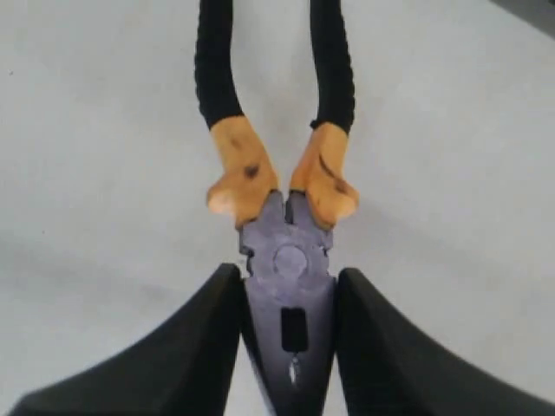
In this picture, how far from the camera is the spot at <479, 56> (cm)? Looks like 17.7 centimeters.
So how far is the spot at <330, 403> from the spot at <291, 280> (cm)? Looks like 23.3 centimeters.
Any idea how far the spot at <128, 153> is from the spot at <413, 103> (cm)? ~13.2 centimeters
